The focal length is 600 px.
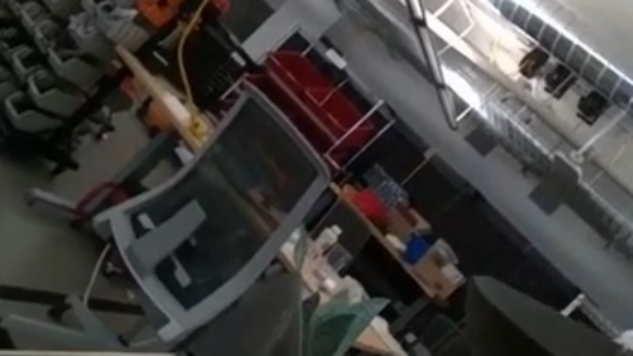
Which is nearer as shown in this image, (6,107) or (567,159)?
(6,107)

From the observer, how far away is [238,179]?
180.7cm

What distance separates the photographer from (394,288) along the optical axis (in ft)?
11.971

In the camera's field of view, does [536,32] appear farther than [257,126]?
Yes

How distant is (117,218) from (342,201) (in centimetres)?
182.3

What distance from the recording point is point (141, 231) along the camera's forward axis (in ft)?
5.915

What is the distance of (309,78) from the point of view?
4.760 metres

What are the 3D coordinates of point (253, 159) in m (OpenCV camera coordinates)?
(-0.184, -0.053, 1.777)

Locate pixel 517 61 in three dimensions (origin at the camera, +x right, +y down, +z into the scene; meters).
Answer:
(1.446, -0.832, 4.288)

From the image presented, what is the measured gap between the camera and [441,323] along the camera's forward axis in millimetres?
3556

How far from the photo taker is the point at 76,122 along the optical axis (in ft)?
9.754

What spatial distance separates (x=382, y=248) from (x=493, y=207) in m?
1.125

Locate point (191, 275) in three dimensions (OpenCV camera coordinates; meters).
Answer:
(-0.361, 0.284, 1.724)

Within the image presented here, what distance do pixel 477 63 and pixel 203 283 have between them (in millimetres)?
3347

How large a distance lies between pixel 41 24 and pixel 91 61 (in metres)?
0.350

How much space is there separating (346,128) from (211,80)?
1.755 meters

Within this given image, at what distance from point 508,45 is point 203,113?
8.099ft

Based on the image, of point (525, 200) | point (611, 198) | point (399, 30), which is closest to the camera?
point (611, 198)

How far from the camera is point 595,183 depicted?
406.9 centimetres

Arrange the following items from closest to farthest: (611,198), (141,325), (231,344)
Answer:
1. (231,344)
2. (141,325)
3. (611,198)

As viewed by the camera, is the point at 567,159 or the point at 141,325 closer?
the point at 141,325

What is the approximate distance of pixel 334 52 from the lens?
4.938 metres

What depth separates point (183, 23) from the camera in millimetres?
2806
